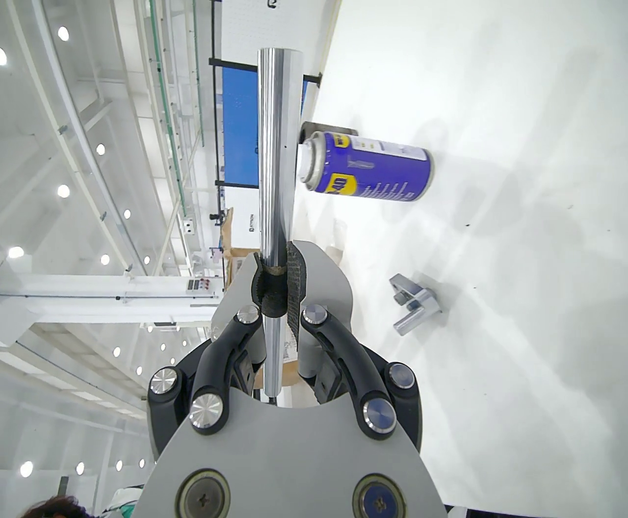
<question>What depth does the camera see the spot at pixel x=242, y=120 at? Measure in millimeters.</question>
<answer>2651 millimeters.</answer>
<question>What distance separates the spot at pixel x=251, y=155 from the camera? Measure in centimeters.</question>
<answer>296.5 centimeters.</answer>
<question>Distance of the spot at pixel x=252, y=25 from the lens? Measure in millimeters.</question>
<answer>2027 millimeters.</answer>
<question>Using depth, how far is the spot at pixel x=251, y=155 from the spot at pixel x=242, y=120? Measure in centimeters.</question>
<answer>41.9 centimeters.</answer>
